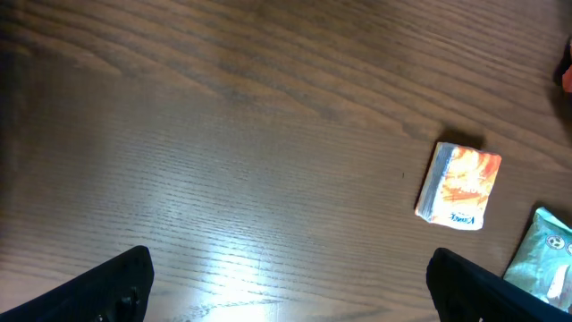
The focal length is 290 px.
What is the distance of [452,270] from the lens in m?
0.082

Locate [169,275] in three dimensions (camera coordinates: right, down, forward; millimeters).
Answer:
(-106, 100, 256)

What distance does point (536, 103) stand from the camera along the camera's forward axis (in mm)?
291

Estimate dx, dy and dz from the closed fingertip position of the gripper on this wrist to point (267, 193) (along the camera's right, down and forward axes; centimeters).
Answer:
(-1.7, -0.6, 16.4)

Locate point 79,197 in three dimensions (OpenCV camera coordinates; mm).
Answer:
(-168, 28, 231)

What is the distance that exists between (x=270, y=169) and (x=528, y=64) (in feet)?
0.893

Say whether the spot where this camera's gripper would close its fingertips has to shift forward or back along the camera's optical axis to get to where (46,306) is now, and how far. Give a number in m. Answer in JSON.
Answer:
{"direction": "back", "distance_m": 0.035}

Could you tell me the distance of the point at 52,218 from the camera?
0.231 m

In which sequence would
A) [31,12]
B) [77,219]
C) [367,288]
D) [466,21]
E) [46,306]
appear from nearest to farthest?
[46,306] < [31,12] < [77,219] < [466,21] < [367,288]

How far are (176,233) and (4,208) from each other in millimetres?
129

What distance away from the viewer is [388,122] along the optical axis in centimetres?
26.6

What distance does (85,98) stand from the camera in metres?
0.219

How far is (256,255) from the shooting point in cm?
26.8

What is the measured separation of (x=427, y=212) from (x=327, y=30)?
7.24 inches

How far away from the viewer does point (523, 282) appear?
0.313 meters

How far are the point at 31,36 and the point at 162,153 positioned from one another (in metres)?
0.119

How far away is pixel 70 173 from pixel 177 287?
13.1cm

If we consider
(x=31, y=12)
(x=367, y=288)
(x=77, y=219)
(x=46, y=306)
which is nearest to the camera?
(x=46, y=306)

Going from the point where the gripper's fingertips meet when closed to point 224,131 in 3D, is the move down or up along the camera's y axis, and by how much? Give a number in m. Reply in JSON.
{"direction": "up", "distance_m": 0.059}

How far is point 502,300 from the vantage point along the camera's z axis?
0.063 m

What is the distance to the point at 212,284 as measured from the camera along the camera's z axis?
26.5 centimetres

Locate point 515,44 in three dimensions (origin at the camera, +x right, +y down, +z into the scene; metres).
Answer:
(0.217, -0.112, 0.274)

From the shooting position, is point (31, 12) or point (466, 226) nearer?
point (31, 12)

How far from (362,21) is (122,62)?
0.195 metres

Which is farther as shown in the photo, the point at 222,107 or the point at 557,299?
the point at 557,299

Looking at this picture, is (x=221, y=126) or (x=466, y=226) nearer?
(x=221, y=126)

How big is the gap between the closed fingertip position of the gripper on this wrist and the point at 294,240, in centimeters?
18.1
